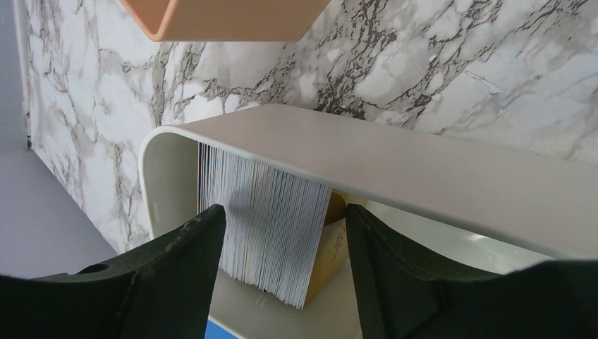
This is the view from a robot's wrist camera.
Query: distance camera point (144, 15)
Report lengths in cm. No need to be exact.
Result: 10cm
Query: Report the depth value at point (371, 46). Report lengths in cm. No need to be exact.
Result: 15cm
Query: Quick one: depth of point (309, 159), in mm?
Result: 102mm
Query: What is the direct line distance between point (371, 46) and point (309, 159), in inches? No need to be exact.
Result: 3in
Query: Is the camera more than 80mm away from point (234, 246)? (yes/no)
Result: yes
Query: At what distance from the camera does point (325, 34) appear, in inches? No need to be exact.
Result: 6in
